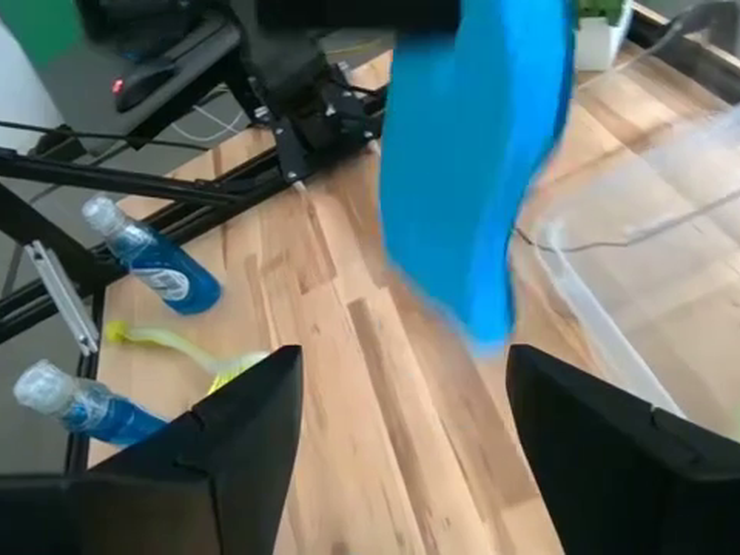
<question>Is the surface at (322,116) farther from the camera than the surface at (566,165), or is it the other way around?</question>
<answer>the surface at (322,116)</answer>
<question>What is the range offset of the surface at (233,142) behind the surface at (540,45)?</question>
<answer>26.2 in</answer>
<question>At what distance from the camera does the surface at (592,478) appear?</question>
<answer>2.9 in</answer>
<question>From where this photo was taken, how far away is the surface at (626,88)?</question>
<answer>20.7 in</answer>
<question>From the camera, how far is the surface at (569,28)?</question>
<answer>4.3 in</answer>
